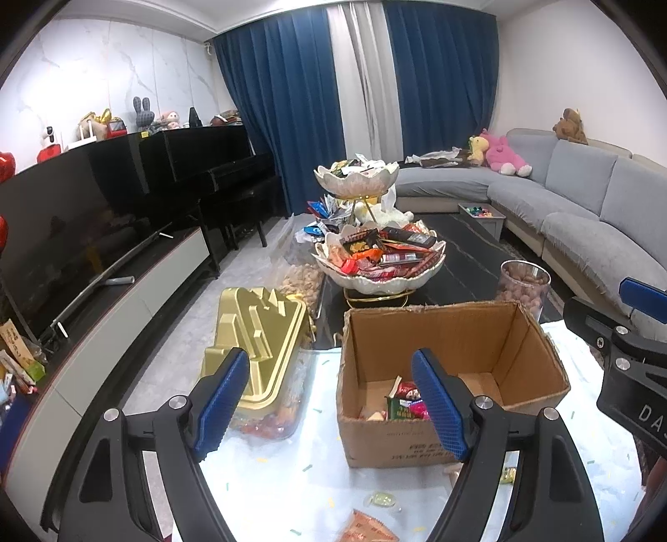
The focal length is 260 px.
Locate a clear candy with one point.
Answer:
(382, 499)

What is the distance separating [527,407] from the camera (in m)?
0.16

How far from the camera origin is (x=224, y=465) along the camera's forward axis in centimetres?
27.5

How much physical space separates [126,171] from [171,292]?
82.1cm

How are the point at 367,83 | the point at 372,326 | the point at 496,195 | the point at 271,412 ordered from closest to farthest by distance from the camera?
the point at 271,412 → the point at 372,326 → the point at 496,195 → the point at 367,83

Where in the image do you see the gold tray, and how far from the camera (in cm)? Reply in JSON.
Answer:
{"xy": [254, 333], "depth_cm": 30.7}

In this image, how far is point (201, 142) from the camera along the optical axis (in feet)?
5.23

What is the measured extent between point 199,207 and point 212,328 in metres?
0.82

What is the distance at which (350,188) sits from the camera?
50.5 centimetres

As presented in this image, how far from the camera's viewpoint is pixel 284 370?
30.6 centimetres

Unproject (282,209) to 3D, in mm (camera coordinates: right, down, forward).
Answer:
(-503, -778, 2595)

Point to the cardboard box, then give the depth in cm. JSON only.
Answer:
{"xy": [458, 333], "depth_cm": 30.1}

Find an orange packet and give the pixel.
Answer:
(367, 528)

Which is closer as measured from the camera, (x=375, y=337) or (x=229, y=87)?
(x=375, y=337)

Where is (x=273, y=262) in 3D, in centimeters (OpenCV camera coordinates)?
(-11.0, -4.1, 48.7)

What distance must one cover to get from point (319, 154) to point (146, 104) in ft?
5.47

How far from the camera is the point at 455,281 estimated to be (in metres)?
0.58

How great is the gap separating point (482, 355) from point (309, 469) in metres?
0.29

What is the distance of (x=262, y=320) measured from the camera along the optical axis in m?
0.32

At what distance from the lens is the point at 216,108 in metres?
2.14

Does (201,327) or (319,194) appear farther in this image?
(319,194)
